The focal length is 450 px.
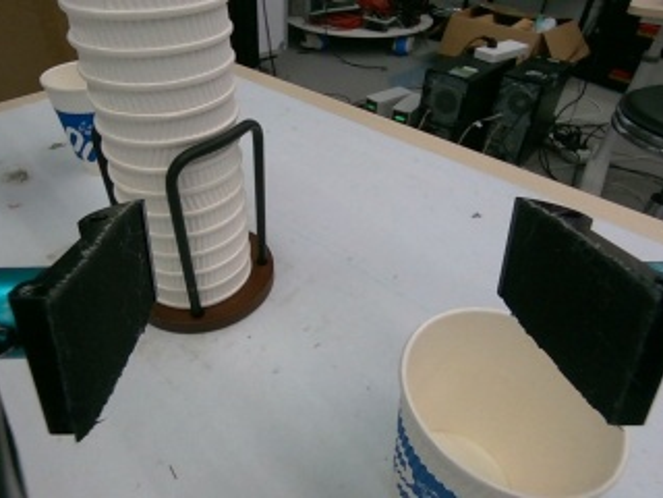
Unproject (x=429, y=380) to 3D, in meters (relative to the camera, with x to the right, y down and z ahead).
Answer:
(0.045, 0.061, 0.214)

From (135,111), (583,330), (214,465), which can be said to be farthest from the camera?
(214,465)

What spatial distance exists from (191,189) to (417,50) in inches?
126.16

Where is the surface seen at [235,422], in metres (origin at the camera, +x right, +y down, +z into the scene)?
(-0.053, 0.095, 0.244)

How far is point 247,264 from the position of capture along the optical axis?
30.7 cm

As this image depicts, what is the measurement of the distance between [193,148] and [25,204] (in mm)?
269

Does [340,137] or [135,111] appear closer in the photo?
[135,111]

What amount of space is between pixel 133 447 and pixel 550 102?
192.7 centimetres

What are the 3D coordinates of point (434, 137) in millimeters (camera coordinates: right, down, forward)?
(119, -130, 540)

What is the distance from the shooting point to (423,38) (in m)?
3.292

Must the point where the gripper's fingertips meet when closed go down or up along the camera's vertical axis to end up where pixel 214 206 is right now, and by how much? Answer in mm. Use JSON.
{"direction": "up", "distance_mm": 30}

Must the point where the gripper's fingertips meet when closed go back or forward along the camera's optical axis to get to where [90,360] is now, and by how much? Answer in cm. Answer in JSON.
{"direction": "back", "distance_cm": 4.4}

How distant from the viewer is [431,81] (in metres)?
1.652

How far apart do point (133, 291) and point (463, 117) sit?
5.677 ft

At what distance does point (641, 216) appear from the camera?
43.0 centimetres

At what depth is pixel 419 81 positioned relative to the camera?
2.624 m

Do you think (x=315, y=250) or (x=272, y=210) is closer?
(x=315, y=250)

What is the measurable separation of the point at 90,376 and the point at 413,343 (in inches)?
5.25

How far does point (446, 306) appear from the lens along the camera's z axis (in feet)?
1.063

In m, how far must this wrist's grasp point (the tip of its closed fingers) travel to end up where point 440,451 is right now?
0.082

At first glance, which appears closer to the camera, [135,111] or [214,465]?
[135,111]

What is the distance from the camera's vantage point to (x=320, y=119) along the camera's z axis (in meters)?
0.551

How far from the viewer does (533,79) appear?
1.662m

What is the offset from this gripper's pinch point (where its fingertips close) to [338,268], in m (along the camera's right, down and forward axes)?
(0.006, 0.009, 0.234)

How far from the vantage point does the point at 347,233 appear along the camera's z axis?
0.381 m

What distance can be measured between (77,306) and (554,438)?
8.06 inches

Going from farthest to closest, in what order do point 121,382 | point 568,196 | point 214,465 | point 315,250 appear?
point 568,196 → point 315,250 → point 121,382 → point 214,465
